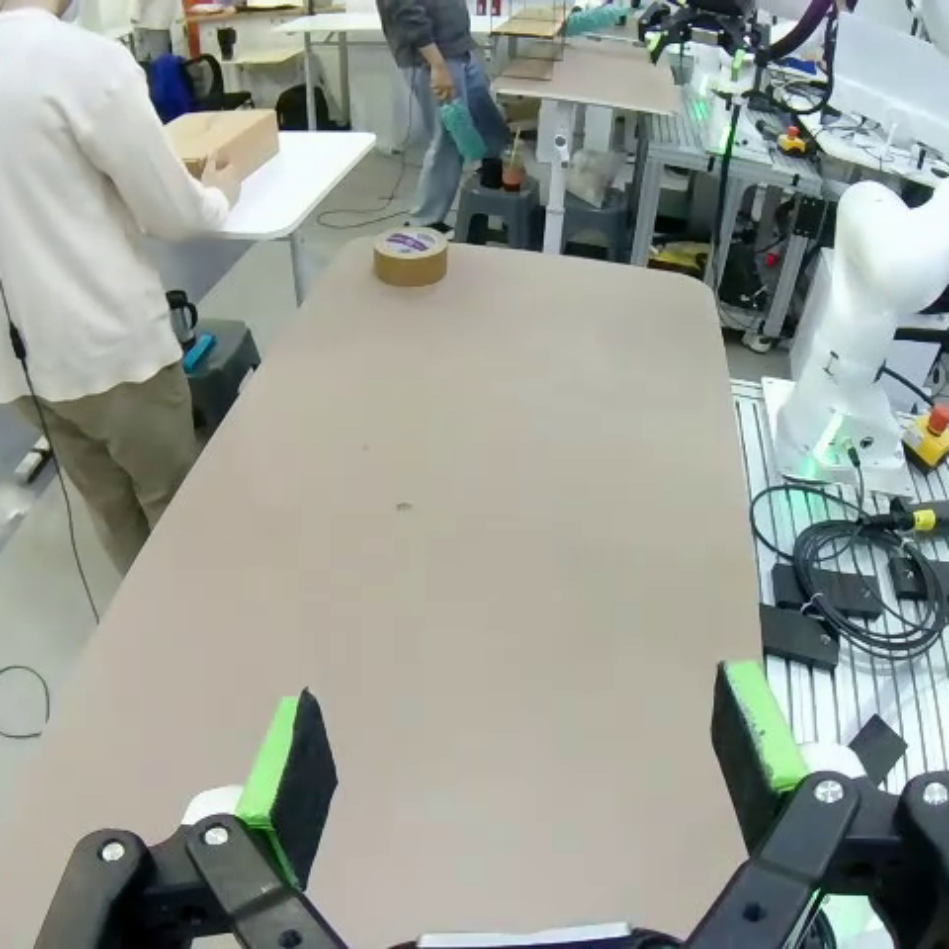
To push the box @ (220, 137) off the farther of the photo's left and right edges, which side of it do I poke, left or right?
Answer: Left.
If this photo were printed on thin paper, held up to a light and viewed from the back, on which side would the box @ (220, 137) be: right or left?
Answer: Right.
